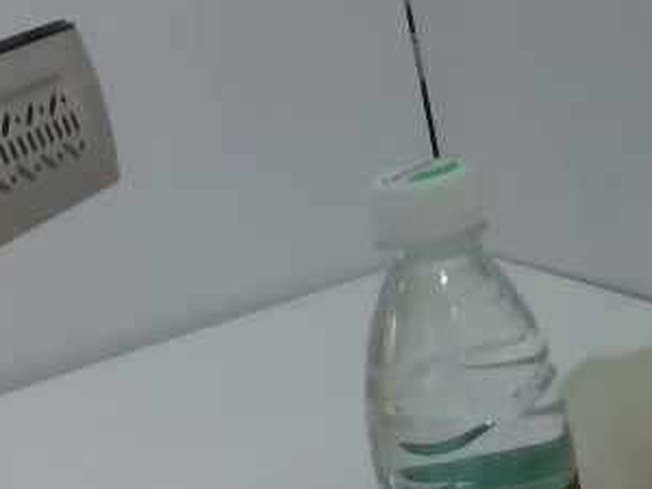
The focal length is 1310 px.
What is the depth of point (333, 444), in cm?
65.8
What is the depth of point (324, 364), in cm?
78.0
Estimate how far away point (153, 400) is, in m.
0.773
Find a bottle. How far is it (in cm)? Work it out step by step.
Location: (464, 409)
Edges: (371, 435), (559, 400)
Span in pixels = sqrt((559 - 371)^2 + (435 - 400)^2) = 191 px
Actual span ≈ 5.5 cm
Depth = focal length * actual span / span in pixels = 1310 * 5.5 / 191 = 37.7 cm
